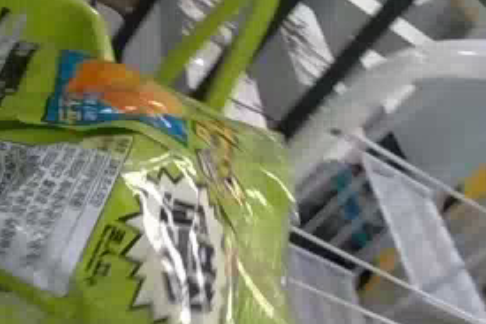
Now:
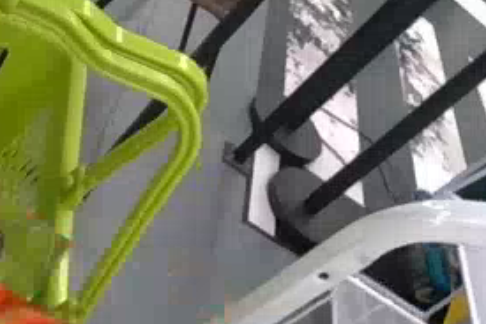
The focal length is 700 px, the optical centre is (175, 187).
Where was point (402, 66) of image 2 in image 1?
[291, 50]
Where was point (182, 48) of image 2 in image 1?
hidden
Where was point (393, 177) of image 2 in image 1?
hidden
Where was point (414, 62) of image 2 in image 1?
[301, 46]
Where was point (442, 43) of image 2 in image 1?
[323, 25]
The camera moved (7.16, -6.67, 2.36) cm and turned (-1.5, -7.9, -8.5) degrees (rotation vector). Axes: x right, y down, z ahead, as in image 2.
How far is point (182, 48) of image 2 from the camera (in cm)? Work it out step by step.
Same point in image 1: hidden, so can't triangulate
Depth by eye ≈ 228.0 cm
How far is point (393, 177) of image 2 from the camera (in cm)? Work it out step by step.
Same point in image 1: hidden, so can't triangulate
Depth by eye ≈ 282.4 cm
